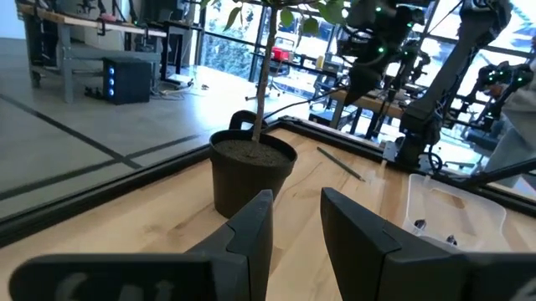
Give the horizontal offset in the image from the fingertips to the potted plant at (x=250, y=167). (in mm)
left by 34
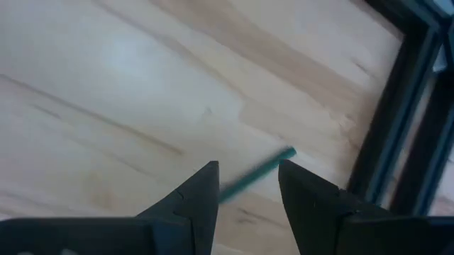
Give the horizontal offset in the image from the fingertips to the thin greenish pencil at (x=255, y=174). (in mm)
right by 10
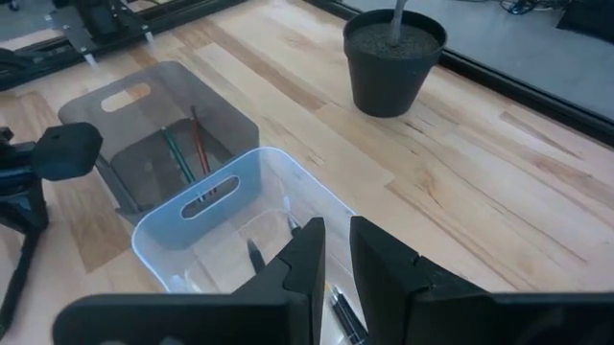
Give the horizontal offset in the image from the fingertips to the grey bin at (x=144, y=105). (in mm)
left by 217
